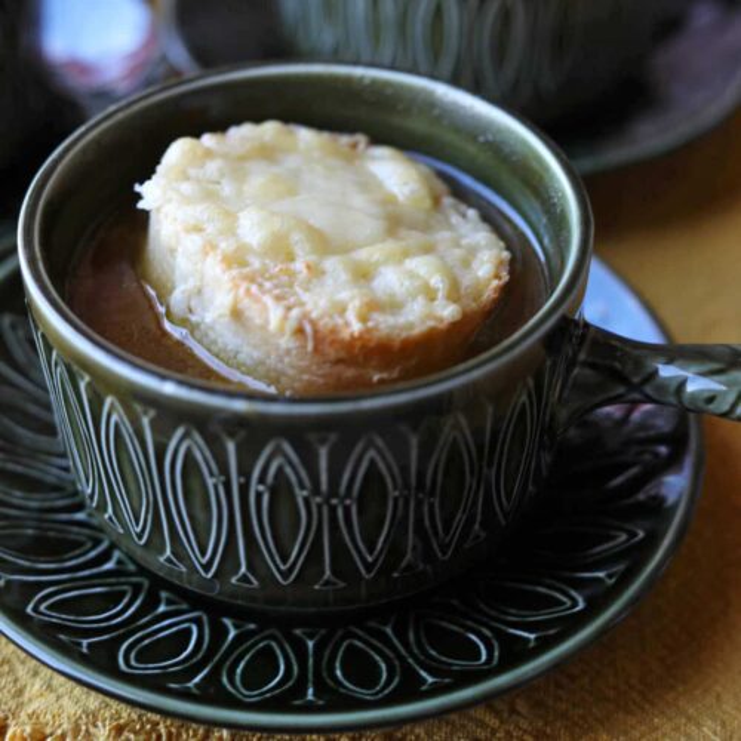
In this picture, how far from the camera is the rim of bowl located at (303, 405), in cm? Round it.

32 cm, roughly.

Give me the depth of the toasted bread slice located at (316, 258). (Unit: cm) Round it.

It's about 36 cm away.

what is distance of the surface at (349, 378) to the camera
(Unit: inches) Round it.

I'd say 14 in.

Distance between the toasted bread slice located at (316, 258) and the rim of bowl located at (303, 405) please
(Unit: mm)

Looks like 49 mm.

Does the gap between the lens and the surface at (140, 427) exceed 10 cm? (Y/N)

Y

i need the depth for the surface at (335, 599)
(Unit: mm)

354 mm.

